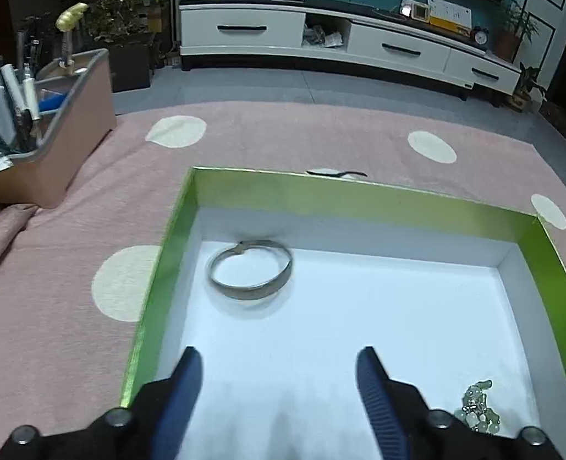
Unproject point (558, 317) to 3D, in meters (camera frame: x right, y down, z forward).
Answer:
(0.208, 0.058, 0.186)

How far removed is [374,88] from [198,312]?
5.656 feet

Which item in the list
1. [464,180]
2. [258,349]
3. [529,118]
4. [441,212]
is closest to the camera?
[258,349]

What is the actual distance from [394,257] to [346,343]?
0.089 meters

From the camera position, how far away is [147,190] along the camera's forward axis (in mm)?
300

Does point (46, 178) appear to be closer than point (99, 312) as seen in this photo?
No

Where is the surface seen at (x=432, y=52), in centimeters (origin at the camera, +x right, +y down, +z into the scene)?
(82.6, -101.4, 157.8)

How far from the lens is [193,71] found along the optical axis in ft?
5.185

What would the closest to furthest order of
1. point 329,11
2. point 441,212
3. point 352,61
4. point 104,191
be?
point 441,212 < point 104,191 < point 329,11 < point 352,61

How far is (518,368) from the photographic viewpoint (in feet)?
0.676

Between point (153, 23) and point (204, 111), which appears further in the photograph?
point (153, 23)

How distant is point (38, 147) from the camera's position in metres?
0.234

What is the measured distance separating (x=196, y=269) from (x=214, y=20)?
1.579 m

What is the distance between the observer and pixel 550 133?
1884 millimetres

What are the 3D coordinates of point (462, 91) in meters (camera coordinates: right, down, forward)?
(1.113, -0.892, 1.775)

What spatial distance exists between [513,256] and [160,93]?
152.2 centimetres

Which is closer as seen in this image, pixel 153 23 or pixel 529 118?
pixel 153 23

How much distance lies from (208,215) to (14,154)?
197 millimetres

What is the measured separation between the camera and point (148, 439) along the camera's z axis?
0.209 ft

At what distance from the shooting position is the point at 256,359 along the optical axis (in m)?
0.201

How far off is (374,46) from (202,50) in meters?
0.877

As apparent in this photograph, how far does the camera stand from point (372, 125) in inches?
16.68

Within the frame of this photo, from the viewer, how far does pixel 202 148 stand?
35.0 centimetres
